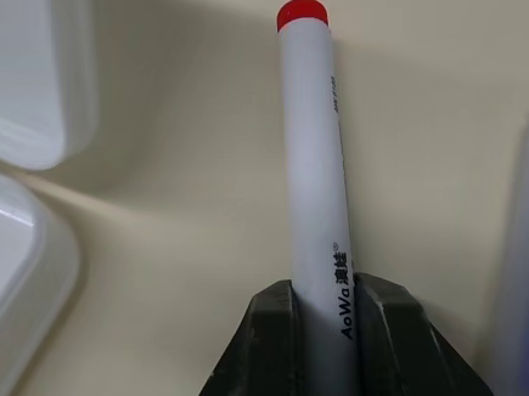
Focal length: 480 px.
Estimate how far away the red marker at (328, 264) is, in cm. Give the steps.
Actual span ≈ 1.2 cm
Edge pixels: (294, 267), (352, 263)
Span in the image = √((352 - 294)² + (267 - 263)²) = 58 px
Depth = focal length · actual span / span in the image = 480 · 1.2 / 58 = 9.9 cm
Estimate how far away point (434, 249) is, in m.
0.117
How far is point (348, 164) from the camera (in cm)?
12.2
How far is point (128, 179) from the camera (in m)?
0.121
